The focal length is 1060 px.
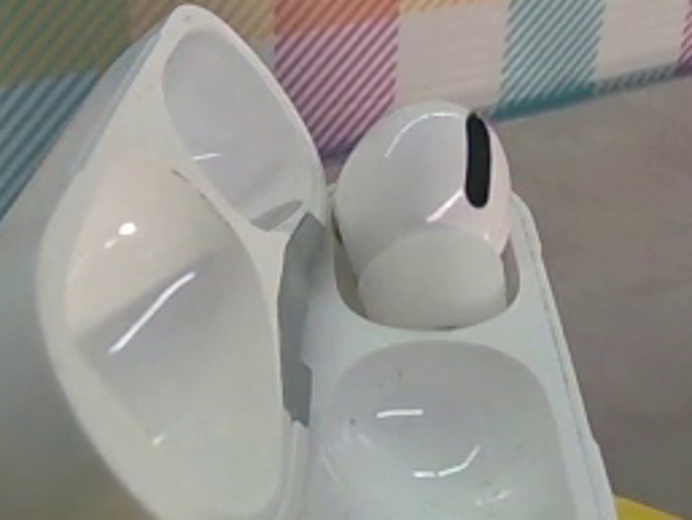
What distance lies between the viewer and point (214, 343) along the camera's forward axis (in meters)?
0.070

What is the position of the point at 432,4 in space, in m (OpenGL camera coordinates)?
(0.057, 0.168, -0.681)

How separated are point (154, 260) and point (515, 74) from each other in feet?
2.323

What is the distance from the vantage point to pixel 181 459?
0.205 feet

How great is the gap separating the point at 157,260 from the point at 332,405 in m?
0.016

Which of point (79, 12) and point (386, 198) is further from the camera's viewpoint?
point (79, 12)

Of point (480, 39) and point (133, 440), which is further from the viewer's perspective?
point (480, 39)

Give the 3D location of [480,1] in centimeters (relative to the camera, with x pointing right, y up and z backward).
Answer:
(9.1, 17.5, -69.9)

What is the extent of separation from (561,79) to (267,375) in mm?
738

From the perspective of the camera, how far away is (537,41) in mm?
744

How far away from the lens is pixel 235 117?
0.092 metres

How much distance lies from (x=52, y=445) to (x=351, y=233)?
3.7 cm

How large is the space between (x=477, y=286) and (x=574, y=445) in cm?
1.9

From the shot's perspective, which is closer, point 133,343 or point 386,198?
point 133,343

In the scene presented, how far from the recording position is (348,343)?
80 mm

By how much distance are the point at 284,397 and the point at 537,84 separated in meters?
0.726

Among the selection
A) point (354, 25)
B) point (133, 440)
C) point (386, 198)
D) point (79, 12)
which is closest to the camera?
point (133, 440)

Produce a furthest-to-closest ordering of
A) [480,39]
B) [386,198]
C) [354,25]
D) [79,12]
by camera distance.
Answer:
[480,39], [354,25], [79,12], [386,198]

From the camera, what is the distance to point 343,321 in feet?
0.271

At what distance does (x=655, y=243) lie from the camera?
62.4cm

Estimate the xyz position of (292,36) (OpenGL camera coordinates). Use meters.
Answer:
(-0.033, 0.138, -0.647)

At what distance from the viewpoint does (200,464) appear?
0.208ft

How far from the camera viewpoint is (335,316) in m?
0.083
